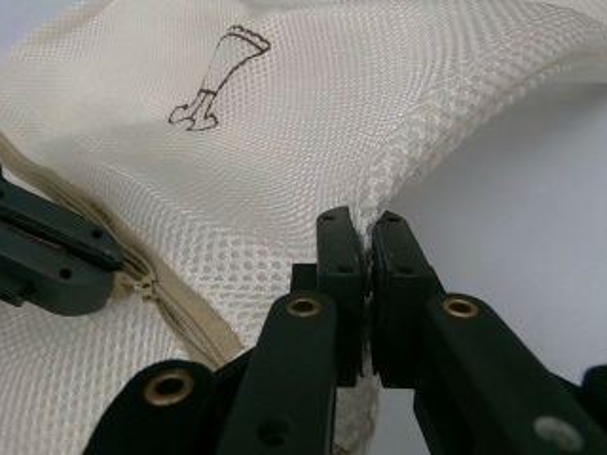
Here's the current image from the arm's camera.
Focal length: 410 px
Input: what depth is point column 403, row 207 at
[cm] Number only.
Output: 18.8
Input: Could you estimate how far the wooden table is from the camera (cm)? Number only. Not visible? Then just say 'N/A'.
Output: N/A
